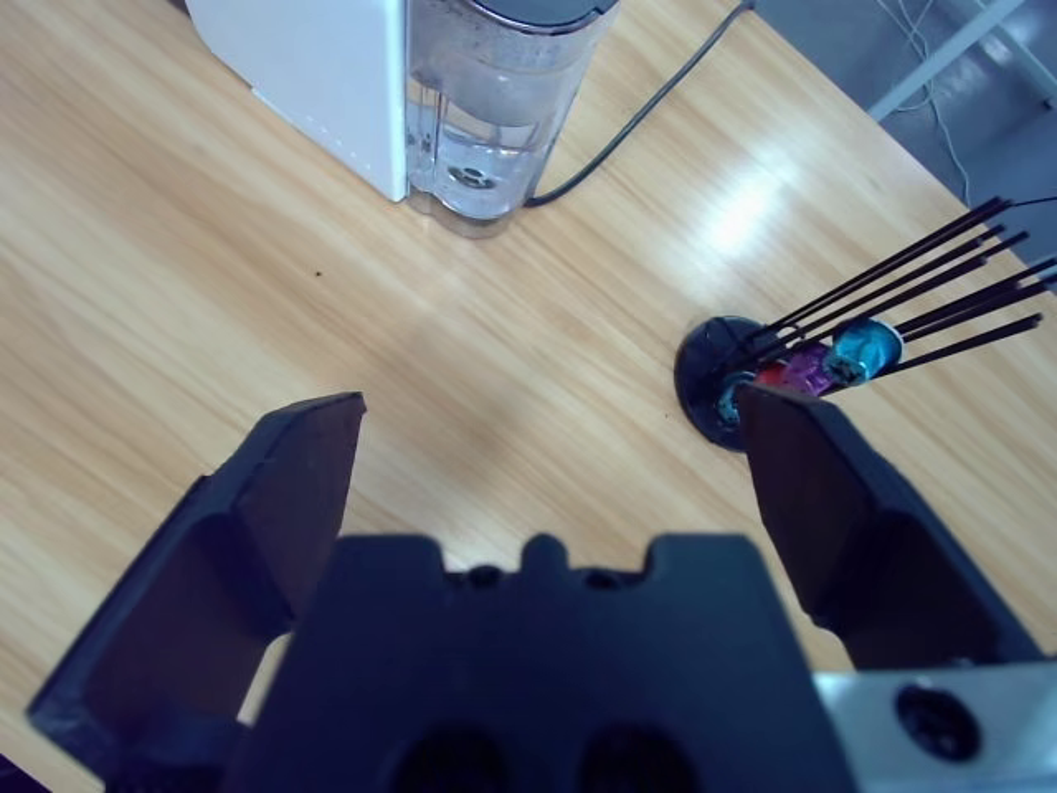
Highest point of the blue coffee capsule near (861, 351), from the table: 0.140 m
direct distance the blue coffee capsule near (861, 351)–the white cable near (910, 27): 2.579 m
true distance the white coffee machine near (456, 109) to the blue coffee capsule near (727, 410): 0.249 m
